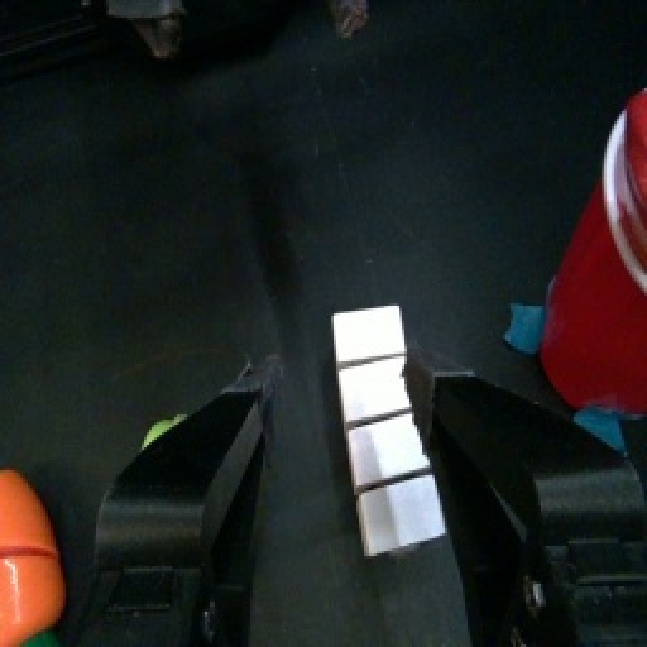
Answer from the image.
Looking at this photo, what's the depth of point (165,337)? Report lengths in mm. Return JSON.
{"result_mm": 249}
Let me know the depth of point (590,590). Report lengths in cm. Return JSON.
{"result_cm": 6.5}
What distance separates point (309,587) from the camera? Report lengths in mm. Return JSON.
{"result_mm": 198}
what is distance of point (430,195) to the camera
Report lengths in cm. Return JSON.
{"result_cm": 27.9}
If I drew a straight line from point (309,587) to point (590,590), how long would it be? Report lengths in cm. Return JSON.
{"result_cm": 15.7}
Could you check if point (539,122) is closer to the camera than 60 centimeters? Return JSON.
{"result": true}
